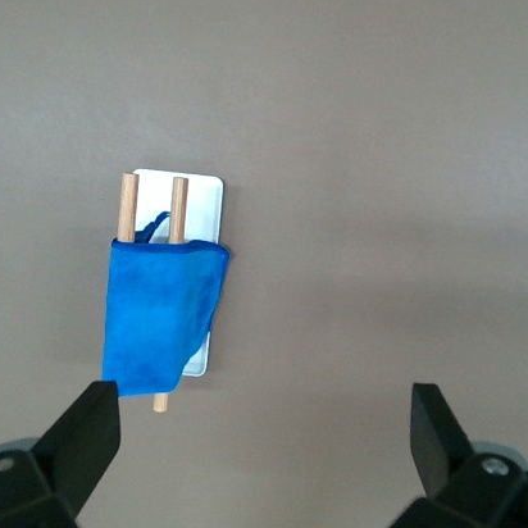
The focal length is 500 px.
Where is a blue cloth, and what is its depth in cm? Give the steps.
Location: (162, 285)
Endpoints: (158, 393), (170, 245)
Size in pixels = √((170 - 158)² + (393 - 245)²) = 148 px
Actual size ≈ 15.1 cm
Depth = focal length · actual size / size in pixels = 500 · 15.1 / 148 = 51.0 cm
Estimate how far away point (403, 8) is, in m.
0.58
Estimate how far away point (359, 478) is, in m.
0.62
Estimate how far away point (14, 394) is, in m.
0.60
